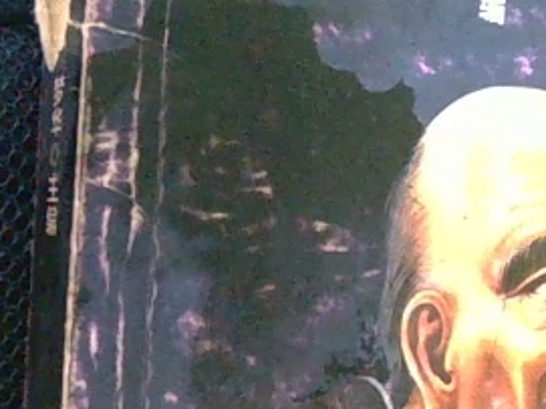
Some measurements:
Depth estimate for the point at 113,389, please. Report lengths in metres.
0.073 metres
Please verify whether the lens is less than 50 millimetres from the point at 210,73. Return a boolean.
false
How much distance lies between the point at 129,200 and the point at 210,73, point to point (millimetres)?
15 millimetres
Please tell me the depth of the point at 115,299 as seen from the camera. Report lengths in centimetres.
7.3 centimetres
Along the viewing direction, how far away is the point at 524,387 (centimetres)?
10.2 centimetres
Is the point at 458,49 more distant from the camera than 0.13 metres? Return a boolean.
false
